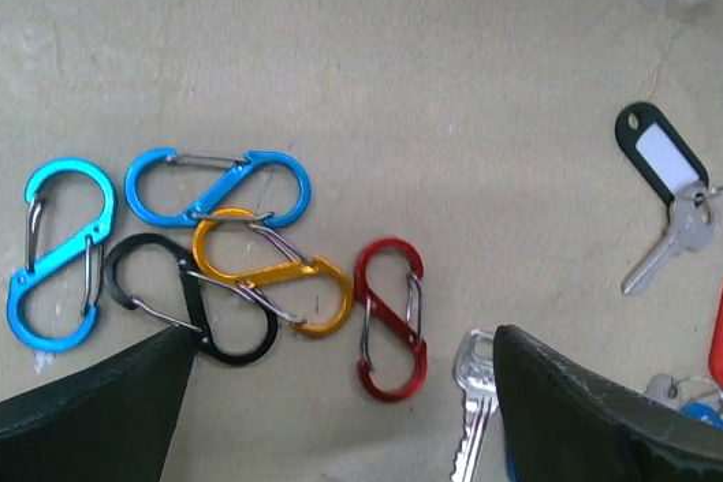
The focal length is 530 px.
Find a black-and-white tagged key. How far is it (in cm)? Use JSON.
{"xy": [663, 163], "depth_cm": 20.0}
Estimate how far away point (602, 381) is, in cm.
10.1
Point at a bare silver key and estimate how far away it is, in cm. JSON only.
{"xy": [474, 406], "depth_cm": 17.7}
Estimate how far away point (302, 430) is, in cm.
16.1
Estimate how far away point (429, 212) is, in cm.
17.4
